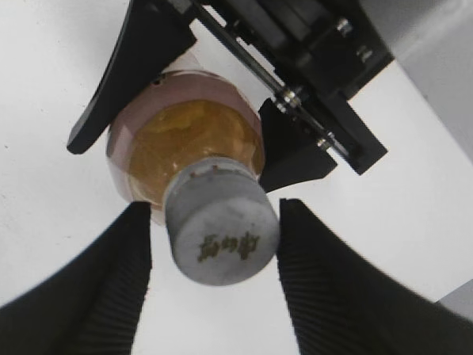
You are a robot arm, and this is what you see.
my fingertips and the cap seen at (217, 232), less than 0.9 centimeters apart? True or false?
false
